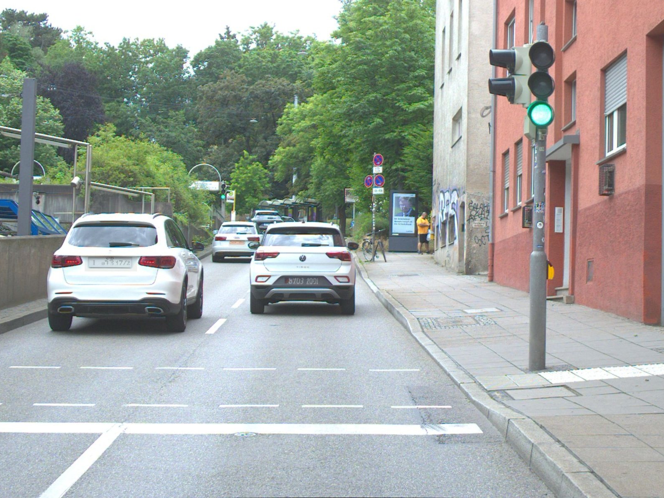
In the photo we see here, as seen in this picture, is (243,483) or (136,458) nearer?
(243,483)

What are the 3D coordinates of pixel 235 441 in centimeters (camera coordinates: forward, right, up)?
(982, -67, -132)

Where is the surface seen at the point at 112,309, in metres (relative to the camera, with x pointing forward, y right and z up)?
(18.33, -2.83, -0.77)

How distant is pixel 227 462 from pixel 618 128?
13108mm

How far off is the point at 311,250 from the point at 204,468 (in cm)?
1418

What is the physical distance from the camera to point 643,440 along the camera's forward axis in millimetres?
8973

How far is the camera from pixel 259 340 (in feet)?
59.6

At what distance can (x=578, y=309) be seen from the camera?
822 inches

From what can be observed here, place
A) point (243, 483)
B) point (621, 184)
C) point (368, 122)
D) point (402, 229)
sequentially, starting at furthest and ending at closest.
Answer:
point (368, 122) → point (402, 229) → point (621, 184) → point (243, 483)

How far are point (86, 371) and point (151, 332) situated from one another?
193 inches

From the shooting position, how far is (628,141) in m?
20.0

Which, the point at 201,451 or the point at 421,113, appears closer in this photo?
the point at 201,451

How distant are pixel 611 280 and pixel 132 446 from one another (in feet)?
39.6

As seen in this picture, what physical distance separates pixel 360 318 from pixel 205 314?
2.52 metres

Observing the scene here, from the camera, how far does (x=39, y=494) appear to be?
793cm

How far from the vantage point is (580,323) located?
18756mm

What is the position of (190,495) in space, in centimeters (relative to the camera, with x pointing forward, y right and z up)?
(791, -78, -136)

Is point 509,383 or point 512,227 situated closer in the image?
point 509,383

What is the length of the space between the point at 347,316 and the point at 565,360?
8895mm

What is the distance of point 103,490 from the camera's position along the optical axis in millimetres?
8120

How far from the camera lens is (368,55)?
6023 centimetres

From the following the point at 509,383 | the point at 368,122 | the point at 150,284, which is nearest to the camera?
the point at 509,383

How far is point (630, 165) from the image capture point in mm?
19528
